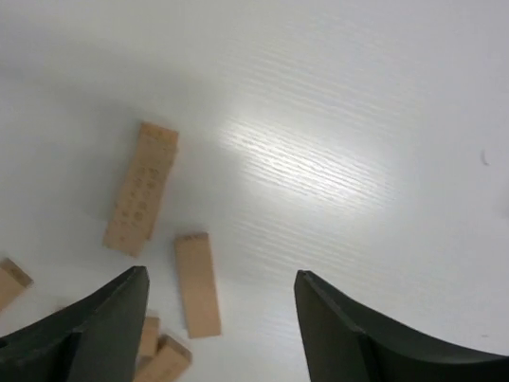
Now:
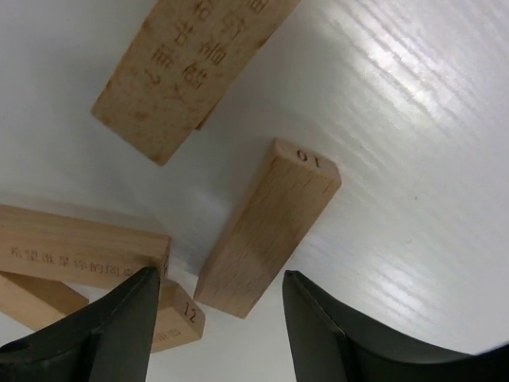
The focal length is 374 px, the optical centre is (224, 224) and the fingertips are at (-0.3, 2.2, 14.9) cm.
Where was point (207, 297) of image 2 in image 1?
[189, 332]
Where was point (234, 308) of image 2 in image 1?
[211, 330]
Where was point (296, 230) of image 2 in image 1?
[213, 272]
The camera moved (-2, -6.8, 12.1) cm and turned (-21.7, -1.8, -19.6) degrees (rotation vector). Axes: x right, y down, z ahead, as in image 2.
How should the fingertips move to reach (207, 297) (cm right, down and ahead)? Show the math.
Match in image 1: (189, 332)
Lens distortion: small
With the camera's turn undone = (189, 332) rotated by (21.7, 1.8, 19.6) degrees = (192, 175)
Shift in y = 175 - 297 = -122 px
Pixels from centre = 175 - 224 = -49 px
Depth = (focal length × move down - pixels from centre × move ahead) / shift = (374 × (-6.8) - (-49) × 12.1) / (-122) = (-2543.2 - (-592.9)) / (-122) = -1950.3 / (-122) = 16.0 cm
Right of the camera = (x - centre x) × depth / focal length = (207 - 224) × 16.0 / 374 = -0.7 cm
Down from the camera = (y - centre y) × depth / focal length = (297 - 224) × 16.0 / 374 = 3.1 cm
From the fingertips = (right, down, depth) - fingertips = (-0.7, 3.1, 16.0) - (-0.3, 2.2, 14.9) = (-0.4, 0.9, 1.1) cm
Would closing now pinch that exact spot? maybe
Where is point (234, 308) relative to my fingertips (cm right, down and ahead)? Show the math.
Match in image 1: (211, 330)
Lens distortion: small
With the camera's turn undone = (211, 330) rotated by (21.7, 1.8, 19.6) degrees = (213, 180)
Shift in y = 180 - 308 = -128 px
Pixels from centre = 180 - 224 = -44 px
Depth = (focal length × move down - pixels from centre × move ahead) / shift = (374 × (-6.8) - (-44) × 12.1) / (-128) = (-2543.2 - (-532.4)) / (-128) = -2010.8 / (-128) = 15.7 cm
Right of the camera = (x - centre x) × depth / focal length = (234 - 224) × 15.7 / 374 = 0.4 cm
Down from the camera = (y - centre y) × depth / focal length = (308 - 224) × 15.7 / 374 = 3.5 cm
From the fingertips = (right, down, depth) - fingertips = (0.4, 3.5, 15.7) - (-0.3, 2.2, 14.9) = (0.7, 1.3, 0.8) cm
Would closing now pinch that exact spot? maybe
